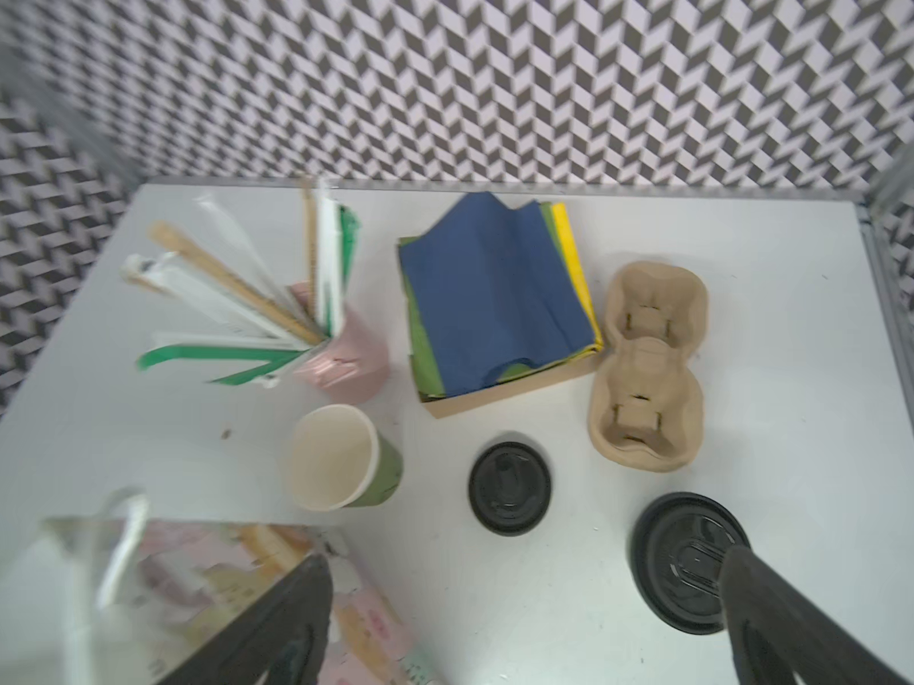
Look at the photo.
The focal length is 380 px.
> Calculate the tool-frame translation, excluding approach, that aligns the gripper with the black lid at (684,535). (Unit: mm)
right by 134, then down by 150
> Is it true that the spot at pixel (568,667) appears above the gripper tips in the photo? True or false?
false
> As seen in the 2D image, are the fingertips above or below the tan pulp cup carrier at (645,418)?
below
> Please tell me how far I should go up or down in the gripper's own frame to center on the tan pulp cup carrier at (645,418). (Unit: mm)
down by 147
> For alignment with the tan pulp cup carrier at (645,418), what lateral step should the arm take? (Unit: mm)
right by 151
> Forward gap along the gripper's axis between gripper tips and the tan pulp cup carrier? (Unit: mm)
270
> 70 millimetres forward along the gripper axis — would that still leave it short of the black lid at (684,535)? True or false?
true
